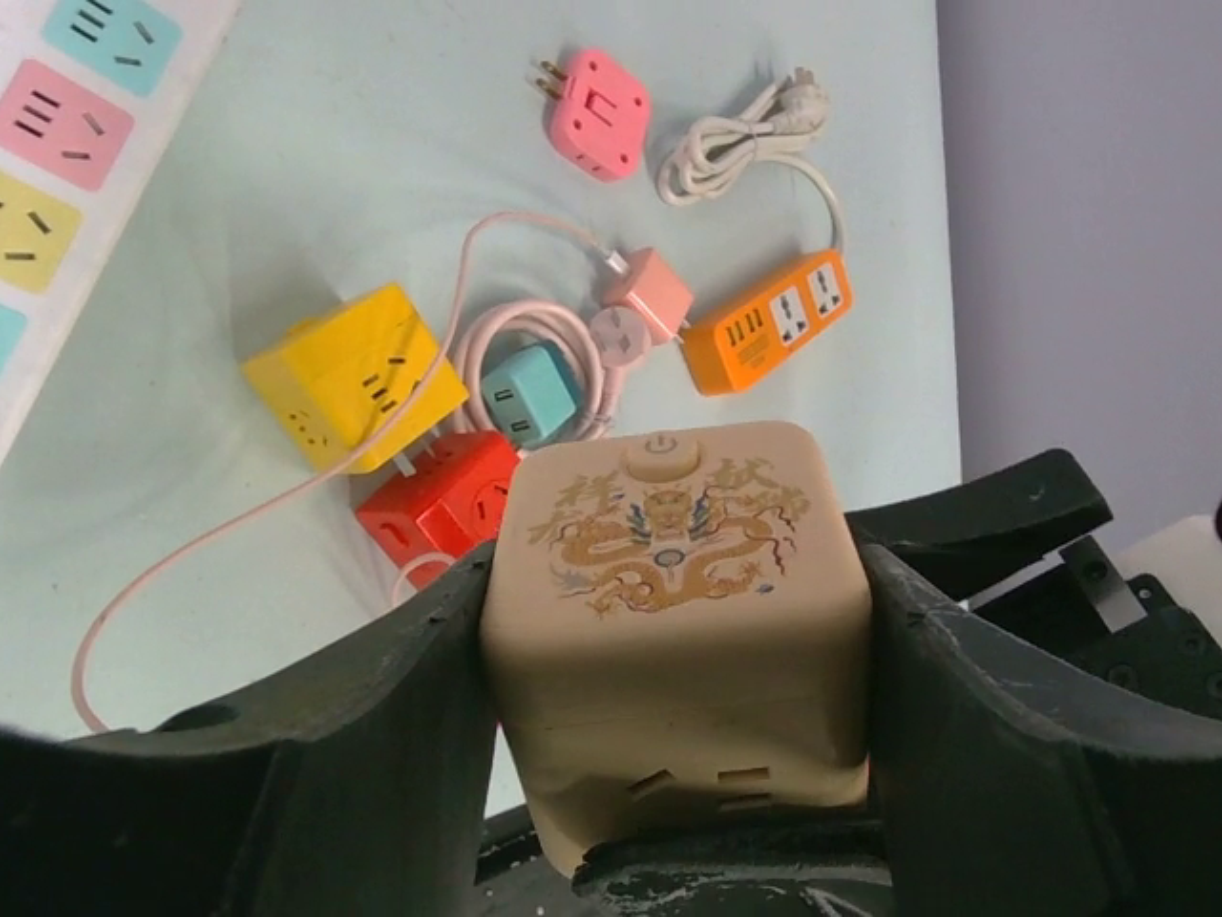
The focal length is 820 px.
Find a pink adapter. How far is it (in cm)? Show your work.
Location: (604, 104)
Edges: (585, 49), (613, 180)
Size in pixels = √((613 − 585)² + (180 − 49)²) = 134 px
Real size ≈ 7.4 cm
Distance from the camera = focal length × real size / size in pixels = 820 × 7.4 / 134 = 45.3 cm
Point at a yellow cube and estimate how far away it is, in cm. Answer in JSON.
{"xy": [335, 377], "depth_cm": 32.2}
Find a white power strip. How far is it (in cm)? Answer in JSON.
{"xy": [35, 86], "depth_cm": 28.1}
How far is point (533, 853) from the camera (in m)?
0.451
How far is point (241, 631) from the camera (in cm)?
34.9
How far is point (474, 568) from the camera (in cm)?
13.0
